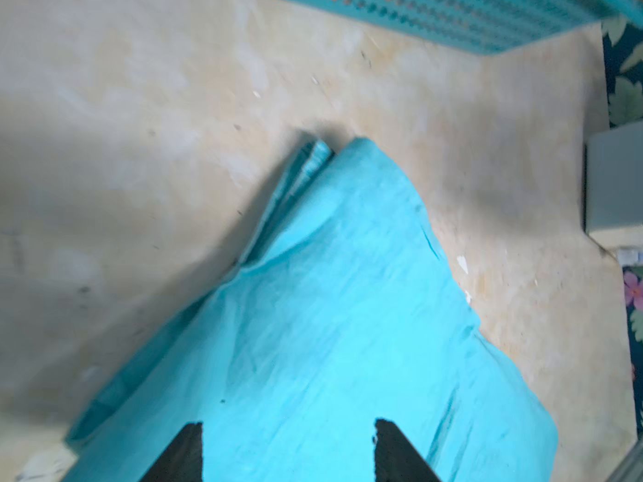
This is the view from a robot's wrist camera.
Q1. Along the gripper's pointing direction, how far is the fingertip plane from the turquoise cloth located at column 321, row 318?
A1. ~6.3 cm

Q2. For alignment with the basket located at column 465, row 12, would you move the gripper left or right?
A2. right

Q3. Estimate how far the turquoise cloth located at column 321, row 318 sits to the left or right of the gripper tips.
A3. 1.1 cm to the right

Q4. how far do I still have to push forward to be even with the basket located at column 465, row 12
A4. ~20.6 cm

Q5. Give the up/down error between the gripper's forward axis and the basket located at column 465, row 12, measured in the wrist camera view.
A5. 13.6 cm up

